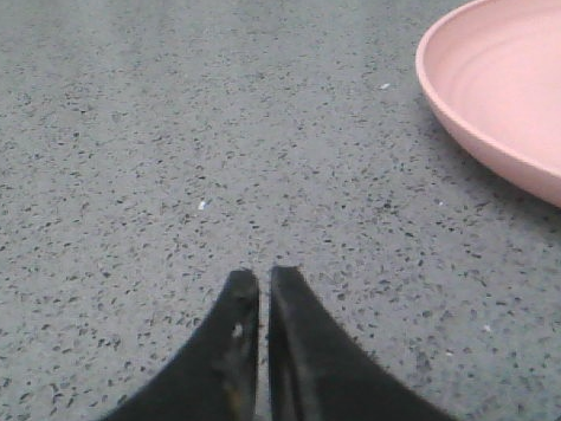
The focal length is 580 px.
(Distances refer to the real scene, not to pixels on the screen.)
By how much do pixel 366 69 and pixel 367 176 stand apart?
0.318 feet

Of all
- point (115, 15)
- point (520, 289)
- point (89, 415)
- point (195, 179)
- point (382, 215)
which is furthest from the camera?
point (115, 15)

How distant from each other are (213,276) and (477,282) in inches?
3.17

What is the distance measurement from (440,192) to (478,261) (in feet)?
0.121

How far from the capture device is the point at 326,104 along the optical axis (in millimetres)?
273

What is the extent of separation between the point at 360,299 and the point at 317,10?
10.08 inches

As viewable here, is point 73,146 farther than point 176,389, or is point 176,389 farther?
point 73,146

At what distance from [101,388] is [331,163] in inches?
4.79

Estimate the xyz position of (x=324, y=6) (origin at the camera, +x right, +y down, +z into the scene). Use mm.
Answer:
(29, -135, 381)

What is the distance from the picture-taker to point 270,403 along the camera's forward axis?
0.110 metres

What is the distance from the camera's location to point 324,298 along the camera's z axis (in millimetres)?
177

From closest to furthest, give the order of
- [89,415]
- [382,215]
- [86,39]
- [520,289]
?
[89,415], [520,289], [382,215], [86,39]

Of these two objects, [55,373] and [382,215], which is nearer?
[55,373]

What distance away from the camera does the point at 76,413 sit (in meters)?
0.152

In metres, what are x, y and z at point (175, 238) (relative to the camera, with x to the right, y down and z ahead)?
(-0.037, 0.010, 0.203)

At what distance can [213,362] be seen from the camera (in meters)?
0.078

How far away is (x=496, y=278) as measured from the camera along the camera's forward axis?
0.180 meters

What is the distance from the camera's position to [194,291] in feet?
0.599

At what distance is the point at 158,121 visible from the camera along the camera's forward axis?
27.1cm

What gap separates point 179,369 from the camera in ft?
0.250

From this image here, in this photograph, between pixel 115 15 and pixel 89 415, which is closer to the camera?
pixel 89 415

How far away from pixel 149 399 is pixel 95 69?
0.956ft

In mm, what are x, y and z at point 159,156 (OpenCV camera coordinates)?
(-52, -23, 247)
